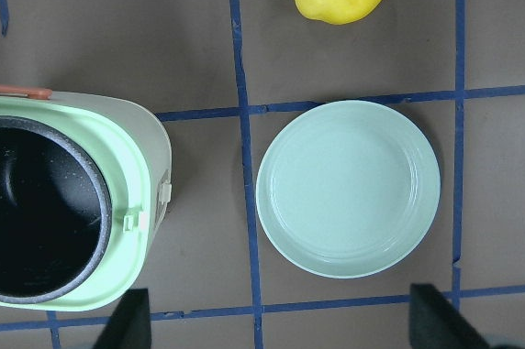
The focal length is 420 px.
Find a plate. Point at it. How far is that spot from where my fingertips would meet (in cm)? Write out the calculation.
Where the fingertips would meet: at (277, 297), depth ≈ 16.0 cm
Plate: at (348, 187), depth ≈ 47.9 cm
Forward = object depth − fingertip depth = 47.9 − 16.0 = 31.9 cm
Right of the fingertips ≈ 10.2 cm
Down from the fingertips ≈ -0.5 cm
Distance = √(forward² + right² + down²) = √(31.9² + 10.2² + (-0.5)²) = 33.5 cm
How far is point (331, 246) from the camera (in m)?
0.489
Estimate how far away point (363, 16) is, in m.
0.424
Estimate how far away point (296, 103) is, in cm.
47.0
